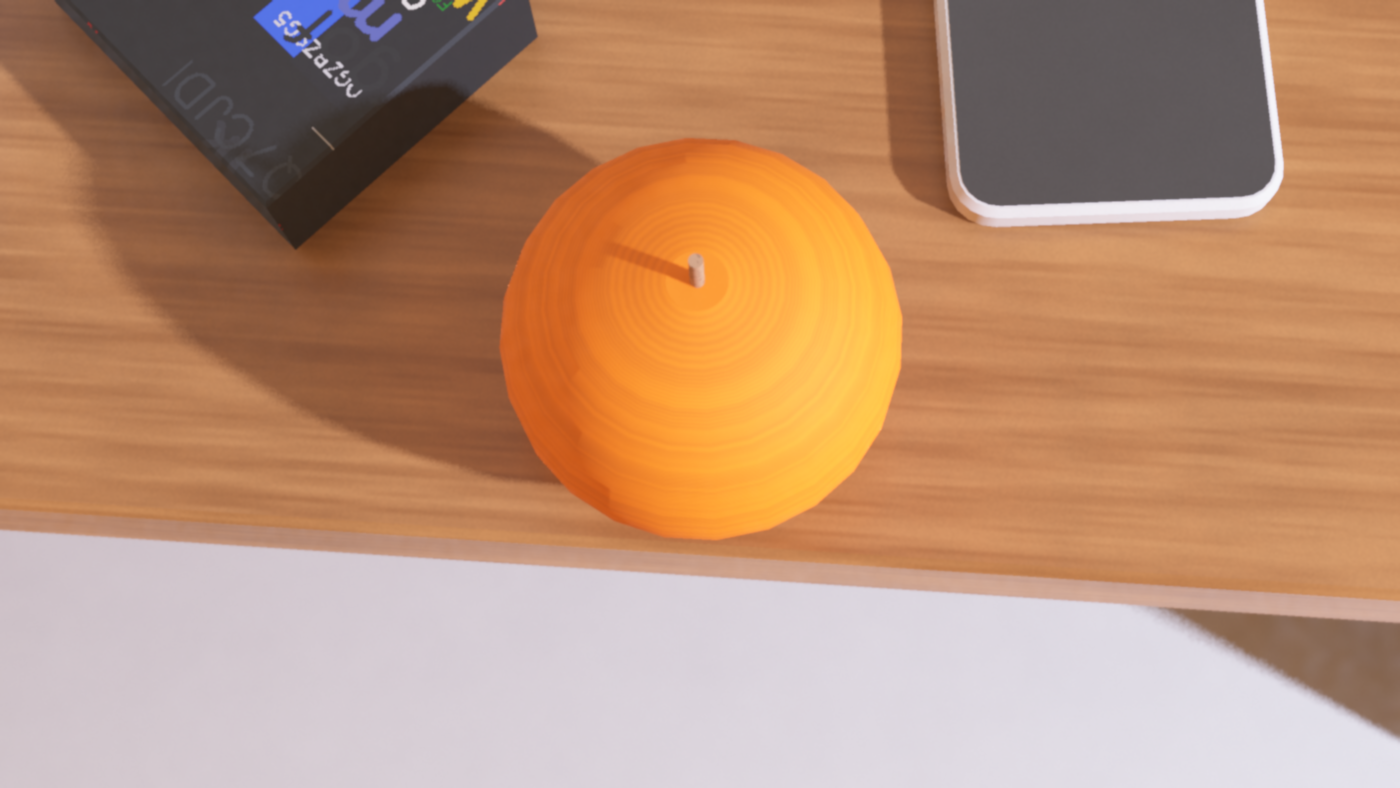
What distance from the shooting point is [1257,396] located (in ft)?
1.21

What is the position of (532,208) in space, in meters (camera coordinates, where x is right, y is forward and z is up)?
(-0.035, 0.382, 0.039)

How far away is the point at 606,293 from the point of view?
1.009 ft

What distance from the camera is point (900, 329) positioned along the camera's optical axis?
1.090ft

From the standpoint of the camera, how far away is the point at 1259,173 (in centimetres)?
37.2

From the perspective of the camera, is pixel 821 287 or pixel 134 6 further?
pixel 134 6

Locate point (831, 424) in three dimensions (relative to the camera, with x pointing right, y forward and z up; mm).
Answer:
(23, 314, -5)

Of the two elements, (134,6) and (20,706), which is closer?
(134,6)

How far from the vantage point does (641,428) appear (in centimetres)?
30.8

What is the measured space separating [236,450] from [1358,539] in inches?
8.84

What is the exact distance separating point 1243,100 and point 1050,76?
40 mm

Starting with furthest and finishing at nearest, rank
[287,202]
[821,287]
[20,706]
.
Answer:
[20,706] → [287,202] → [821,287]

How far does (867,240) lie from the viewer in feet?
1.07

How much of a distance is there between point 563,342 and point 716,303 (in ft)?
0.09

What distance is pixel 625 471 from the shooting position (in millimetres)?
314

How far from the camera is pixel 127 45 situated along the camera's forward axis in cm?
36.5

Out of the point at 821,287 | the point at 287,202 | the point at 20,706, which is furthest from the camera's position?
the point at 20,706

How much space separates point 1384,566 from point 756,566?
0.12 meters

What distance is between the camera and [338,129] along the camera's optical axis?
0.36m

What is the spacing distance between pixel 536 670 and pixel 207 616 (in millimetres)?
196

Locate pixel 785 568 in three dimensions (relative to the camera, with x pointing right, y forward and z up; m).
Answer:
(0.017, 0.373, -0.036)

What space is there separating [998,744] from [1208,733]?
0.12 metres
